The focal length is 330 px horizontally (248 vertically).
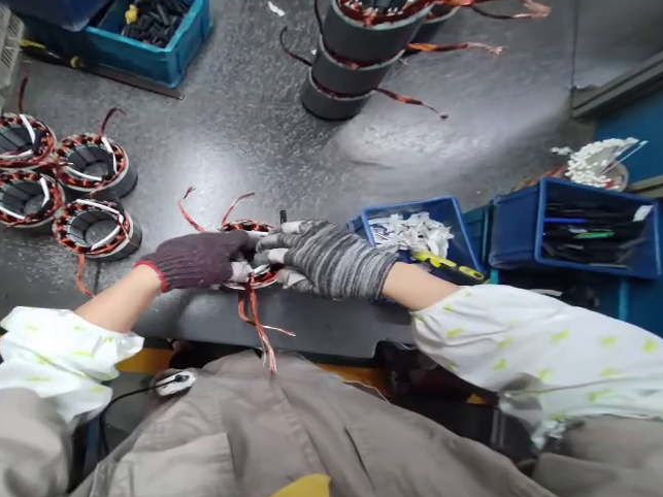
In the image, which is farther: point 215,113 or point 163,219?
point 215,113

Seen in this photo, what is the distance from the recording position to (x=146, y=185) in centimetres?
52.3

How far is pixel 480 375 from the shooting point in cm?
32.9

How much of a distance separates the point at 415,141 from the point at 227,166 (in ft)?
1.126

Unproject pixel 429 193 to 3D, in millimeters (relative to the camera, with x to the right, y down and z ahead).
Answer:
(157, -125, 695)

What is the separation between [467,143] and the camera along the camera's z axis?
737mm

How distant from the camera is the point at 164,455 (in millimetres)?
175

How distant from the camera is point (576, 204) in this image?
613mm

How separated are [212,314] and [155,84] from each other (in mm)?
539

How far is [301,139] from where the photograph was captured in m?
0.628

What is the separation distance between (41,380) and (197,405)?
0.165 m

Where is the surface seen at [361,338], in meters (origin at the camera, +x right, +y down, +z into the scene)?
(0.047, 0.201, 0.583)

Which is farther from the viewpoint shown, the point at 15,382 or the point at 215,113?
the point at 215,113

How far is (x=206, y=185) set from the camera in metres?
0.554

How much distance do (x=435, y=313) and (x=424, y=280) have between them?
46mm

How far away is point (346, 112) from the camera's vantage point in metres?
0.649

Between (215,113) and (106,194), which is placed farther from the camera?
(215,113)

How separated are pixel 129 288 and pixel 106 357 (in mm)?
80

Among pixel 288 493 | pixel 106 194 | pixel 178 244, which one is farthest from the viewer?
pixel 106 194

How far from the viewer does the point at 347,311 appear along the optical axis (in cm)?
57.4

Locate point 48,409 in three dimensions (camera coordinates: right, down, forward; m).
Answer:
(-0.191, 0.148, 0.165)

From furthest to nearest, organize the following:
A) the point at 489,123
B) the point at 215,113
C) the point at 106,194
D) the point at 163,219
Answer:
the point at 489,123, the point at 215,113, the point at 163,219, the point at 106,194

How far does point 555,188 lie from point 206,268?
506mm
